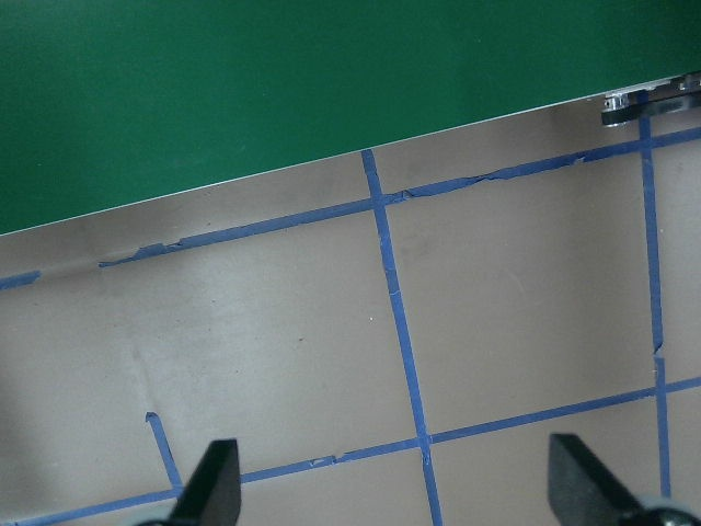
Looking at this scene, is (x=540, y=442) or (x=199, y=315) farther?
(x=540, y=442)

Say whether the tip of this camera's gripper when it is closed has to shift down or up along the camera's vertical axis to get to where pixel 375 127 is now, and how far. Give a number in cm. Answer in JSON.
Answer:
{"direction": "up", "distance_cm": 15.3}

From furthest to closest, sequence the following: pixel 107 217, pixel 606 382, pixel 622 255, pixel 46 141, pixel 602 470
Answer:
pixel 606 382 > pixel 622 255 > pixel 107 217 > pixel 46 141 > pixel 602 470

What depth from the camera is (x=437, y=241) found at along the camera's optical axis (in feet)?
1.480

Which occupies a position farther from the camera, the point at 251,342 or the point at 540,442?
the point at 540,442

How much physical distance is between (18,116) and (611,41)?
41.5 cm

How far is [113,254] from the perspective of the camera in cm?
43.9

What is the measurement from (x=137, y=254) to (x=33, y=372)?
15.1 cm

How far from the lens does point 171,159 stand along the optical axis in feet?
1.170

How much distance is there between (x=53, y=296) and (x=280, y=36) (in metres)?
0.301

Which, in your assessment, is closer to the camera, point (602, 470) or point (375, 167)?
point (602, 470)

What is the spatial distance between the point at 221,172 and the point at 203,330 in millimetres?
166

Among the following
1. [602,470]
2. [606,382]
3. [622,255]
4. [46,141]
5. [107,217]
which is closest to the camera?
[602,470]

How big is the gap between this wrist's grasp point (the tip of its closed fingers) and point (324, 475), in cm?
37.6

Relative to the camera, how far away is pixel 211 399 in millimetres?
476

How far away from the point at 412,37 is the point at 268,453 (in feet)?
1.279

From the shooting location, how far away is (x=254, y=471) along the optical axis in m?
0.496

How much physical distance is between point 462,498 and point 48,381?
0.415 metres

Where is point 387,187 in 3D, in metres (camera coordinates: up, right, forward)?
(0.062, 0.026, 0.438)

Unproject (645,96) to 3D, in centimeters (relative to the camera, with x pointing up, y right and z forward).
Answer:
(12.2, 21.6, 37.8)

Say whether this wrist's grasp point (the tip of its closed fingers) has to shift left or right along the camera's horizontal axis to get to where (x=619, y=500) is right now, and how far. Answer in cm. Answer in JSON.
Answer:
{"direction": "right", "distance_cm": 4.7}

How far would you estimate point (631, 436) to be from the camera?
1.666 feet

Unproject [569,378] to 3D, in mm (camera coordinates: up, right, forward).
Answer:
(-115, 205, 489)

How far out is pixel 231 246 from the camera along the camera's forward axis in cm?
44.3

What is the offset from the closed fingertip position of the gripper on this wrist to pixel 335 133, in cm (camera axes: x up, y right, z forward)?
(14.9, -2.6, 19.7)

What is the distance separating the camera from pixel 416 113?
355mm

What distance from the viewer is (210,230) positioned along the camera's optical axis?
0.439 metres
